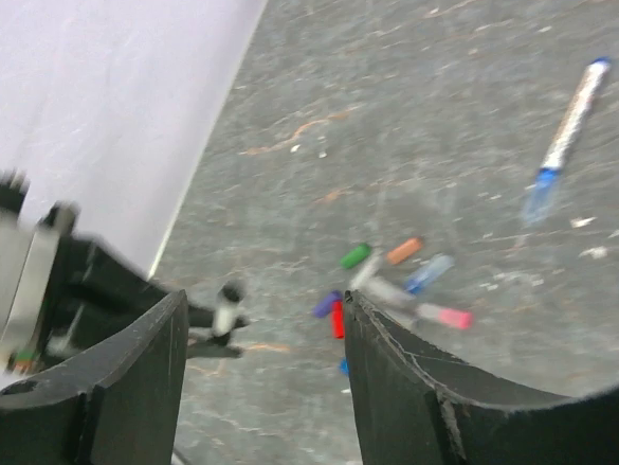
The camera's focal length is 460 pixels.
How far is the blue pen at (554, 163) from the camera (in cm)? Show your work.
Real size: about 13.9 cm
Edges: (528, 225), (601, 58)
Size in the image = sqrt((601 - 528)^2 + (225 - 58)^2) = 182 px
Distance from the camera = focal length * real size / size in the image = 460 * 13.9 / 182 = 35.1 cm
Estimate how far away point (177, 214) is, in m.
0.679
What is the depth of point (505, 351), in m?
0.331
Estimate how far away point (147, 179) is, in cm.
72.3
